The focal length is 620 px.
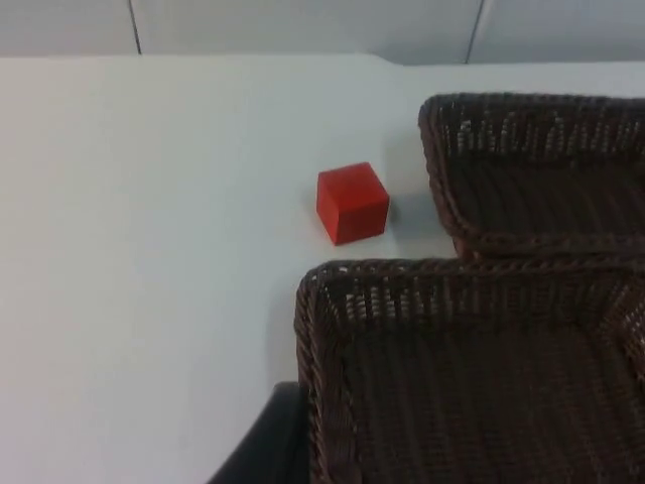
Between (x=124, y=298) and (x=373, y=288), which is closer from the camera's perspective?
(x=373, y=288)

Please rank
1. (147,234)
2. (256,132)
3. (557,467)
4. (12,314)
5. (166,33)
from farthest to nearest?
(166,33), (256,132), (147,234), (12,314), (557,467)

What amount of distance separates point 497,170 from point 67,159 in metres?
0.421

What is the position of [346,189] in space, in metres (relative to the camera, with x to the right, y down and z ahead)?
(0.017, -0.056, 0.539)

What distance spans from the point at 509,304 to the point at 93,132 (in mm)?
436

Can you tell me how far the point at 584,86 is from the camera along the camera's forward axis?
0.732m

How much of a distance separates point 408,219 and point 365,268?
132 millimetres

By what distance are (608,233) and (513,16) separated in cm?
31.2

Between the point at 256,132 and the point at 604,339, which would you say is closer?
the point at 604,339

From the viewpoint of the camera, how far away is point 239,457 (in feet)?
0.368

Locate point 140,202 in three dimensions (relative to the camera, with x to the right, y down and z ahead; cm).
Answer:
(-17.2, -4.7, 57.6)

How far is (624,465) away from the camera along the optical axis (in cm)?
43.9

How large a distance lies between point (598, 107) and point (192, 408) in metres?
0.465

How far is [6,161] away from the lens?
1.957ft

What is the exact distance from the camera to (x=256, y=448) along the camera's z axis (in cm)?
11.4

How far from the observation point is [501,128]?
61.0 centimetres

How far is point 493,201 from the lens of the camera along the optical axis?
0.587 metres

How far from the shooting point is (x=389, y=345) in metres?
0.486

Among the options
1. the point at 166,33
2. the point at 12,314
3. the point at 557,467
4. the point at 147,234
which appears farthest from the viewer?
the point at 166,33

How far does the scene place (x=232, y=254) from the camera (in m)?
0.545

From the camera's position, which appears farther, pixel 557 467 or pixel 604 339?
pixel 604 339

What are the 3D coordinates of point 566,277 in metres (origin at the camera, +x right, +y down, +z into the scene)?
(0.187, 0.019, 0.483)

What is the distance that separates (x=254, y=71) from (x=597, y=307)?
1.462ft
